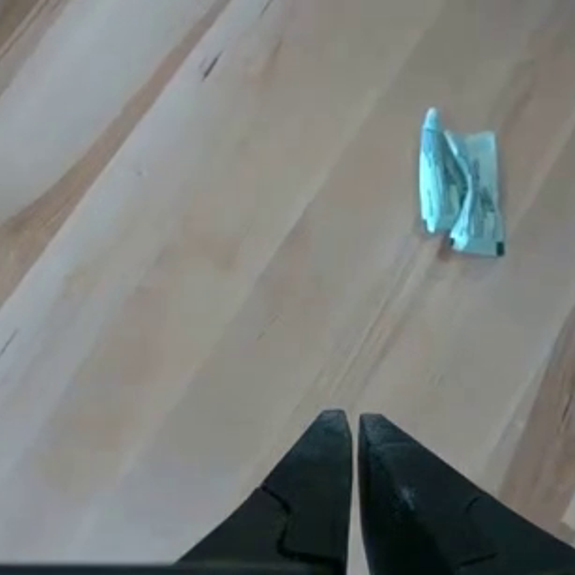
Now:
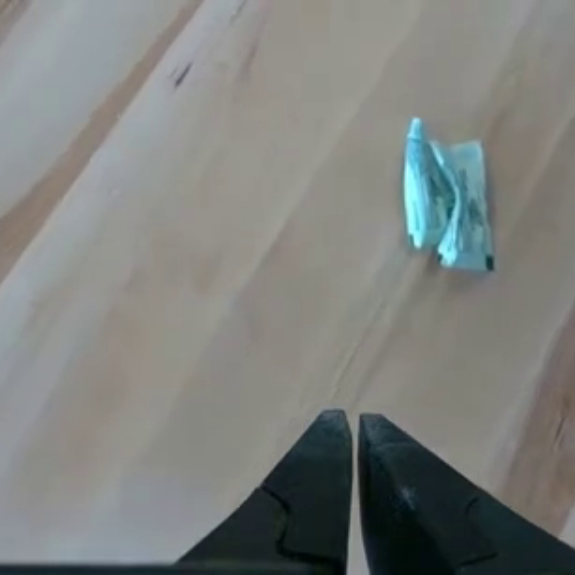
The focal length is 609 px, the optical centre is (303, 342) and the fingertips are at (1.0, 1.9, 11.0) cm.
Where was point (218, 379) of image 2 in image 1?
[237, 355]
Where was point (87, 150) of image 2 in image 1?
[119, 136]
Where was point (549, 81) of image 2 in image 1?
[562, 76]
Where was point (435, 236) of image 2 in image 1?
[448, 222]
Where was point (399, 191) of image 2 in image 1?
[415, 179]
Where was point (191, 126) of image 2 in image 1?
[218, 115]
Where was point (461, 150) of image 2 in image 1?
[475, 141]
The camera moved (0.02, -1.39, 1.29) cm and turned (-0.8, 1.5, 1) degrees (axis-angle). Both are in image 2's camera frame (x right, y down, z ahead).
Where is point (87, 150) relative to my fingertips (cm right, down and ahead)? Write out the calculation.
In image 1: (119, 136)
Lens distortion: small
Corrected for the turn = (119, 136) rotated by (0.8, -1.5, -1) degrees = (97, 128)
Parallax in y = 128 − 150 = -22 px
Pixels from centre = 128 − 342 = -214 px
Depth = (focal length × move down − pixels from centre × move ahead) / parallax = (609 × (-1.39) − (-214) × 1.29) / (-22) = (-846.51 − (-276.06)) / (-22) = -570.45 / (-22) = 25.9 cm
Right of the camera = (x − centre x) × depth / focal length = (87 − 303) × 25.9 / 609 = -9.2 cm
Down from the camera = (y − centre y) × depth / focal length = (150 − 342) × 25.9 / 609 = -8.2 cm
Offset = (right, down, depth) − fingertips = (-9.2, -8.2, 25.9) − (1.0, 1.9, 11.0) = (-10.2, -10.1, 14.9) cm
Between the fingers? no
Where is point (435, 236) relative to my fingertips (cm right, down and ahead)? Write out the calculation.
In image 1: (448, 222)
Lens distortion: small
Corrected for the turn = (448, 222) rotated by (0.8, -1.5, -1) degrees = (429, 211)
Parallax in y = 211 − 236 = -25 px
Pixels from centre = 211 − 342 = -131 px
Depth = (focal length × move down − pixels from centre × move ahead) / parallax = (609 × (-1.39) − (-131) × 1.29) / (-25) = (-846.51 − (-168.99)) / (-25) = -677.52 / (-25) = 27.1 cm
Right of the camera = (x − centre x) × depth / focal length = (435 − 303) × 27.1 / 609 = 5.9 cm
Down from the camera = (y − centre y) × depth / focal length = (236 − 342) × 27.1 / 609 = -4.7 cm
Offset = (right, down, depth) − fingertips = (5.9, -4.7, 27.1) − (1.0, 1.9, 11.0) = (4.9, -6.6, 16.1) cm
Between the fingers? no
